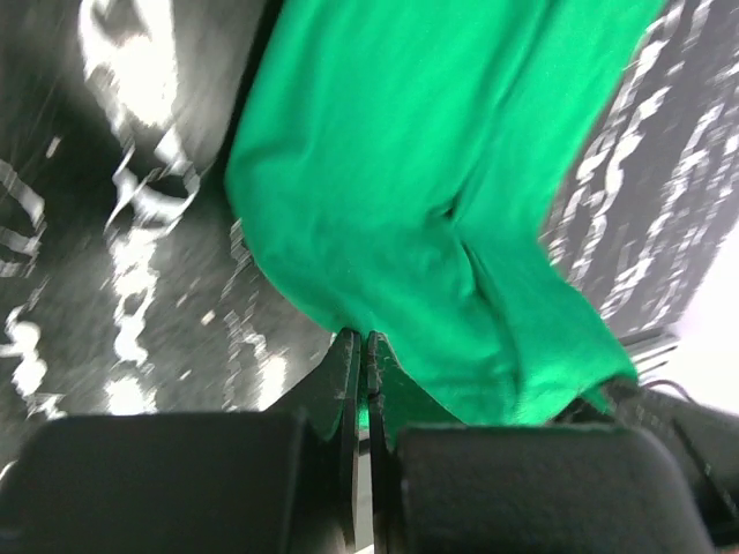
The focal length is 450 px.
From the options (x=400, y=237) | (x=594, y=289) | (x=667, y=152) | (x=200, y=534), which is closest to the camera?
(x=200, y=534)

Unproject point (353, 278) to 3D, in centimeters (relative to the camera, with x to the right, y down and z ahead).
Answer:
(-0.8, -0.1, 20.2)

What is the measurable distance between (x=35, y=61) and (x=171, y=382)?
0.13 meters

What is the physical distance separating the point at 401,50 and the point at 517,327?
13.8 cm

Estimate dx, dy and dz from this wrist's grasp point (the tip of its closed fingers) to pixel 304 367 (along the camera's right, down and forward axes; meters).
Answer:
(-0.034, 0.027, 0.094)

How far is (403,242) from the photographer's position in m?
0.23

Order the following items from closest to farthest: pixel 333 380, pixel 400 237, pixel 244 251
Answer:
1. pixel 333 380
2. pixel 244 251
3. pixel 400 237

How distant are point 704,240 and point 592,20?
443 millimetres

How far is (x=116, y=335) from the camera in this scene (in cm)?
17.3

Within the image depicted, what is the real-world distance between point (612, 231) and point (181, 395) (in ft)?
1.18

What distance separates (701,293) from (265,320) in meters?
0.71

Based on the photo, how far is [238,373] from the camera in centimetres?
21.7

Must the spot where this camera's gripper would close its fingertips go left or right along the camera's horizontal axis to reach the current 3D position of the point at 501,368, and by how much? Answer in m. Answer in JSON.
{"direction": "right", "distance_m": 0.066}

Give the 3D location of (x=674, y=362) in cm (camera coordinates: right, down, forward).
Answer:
(50.1, 13.5, 73.4)

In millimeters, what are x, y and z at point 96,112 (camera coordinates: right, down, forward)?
(-84, -52, 136)

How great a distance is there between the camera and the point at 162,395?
19.8cm

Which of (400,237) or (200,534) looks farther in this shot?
(400,237)

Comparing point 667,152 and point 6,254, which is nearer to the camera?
point 6,254

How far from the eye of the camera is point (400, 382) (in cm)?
9.6

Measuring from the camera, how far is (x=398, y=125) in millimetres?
203

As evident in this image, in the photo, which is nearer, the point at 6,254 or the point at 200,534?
the point at 200,534

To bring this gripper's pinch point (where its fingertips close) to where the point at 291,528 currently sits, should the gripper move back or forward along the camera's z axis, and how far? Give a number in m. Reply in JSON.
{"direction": "back", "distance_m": 0.112}

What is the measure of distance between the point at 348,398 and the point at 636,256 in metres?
0.45

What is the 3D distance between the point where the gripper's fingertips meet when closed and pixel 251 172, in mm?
77

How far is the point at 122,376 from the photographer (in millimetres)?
183

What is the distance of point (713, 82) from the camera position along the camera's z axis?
1.202ft

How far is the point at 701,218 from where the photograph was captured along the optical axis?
20.02 inches
